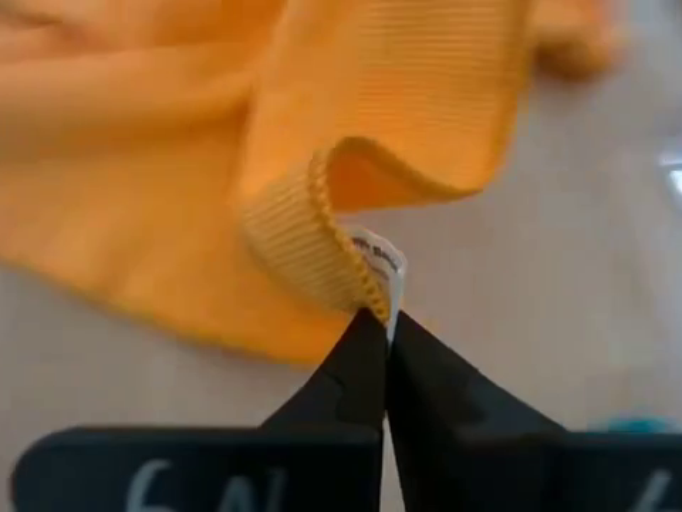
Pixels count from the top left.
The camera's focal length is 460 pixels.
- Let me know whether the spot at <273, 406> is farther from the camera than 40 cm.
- No
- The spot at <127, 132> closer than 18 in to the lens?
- Yes
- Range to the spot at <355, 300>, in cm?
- It's about 10.6 cm away.
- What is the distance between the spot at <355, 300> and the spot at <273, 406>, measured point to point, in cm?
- My estimate is 9.4 cm.
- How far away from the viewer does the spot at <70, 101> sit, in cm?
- Estimated at 18.6 cm.
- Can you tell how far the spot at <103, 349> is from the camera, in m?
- Around 0.170 m.
